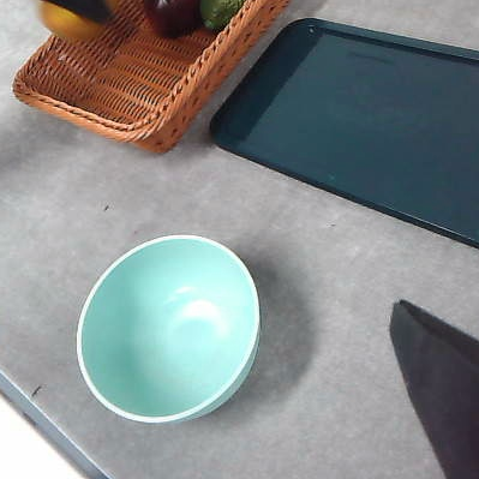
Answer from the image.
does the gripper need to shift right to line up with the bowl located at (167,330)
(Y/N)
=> N
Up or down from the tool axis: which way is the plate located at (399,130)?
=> down
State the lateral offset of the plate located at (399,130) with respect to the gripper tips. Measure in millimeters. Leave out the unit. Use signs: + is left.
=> -159
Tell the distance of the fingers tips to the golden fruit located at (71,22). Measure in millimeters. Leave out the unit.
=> 395
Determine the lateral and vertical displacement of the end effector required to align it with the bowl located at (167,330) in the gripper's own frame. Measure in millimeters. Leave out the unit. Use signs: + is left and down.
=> (18, 161)
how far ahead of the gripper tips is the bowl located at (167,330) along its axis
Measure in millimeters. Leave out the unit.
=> 219
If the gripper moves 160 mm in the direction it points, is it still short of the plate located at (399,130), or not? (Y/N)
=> Y
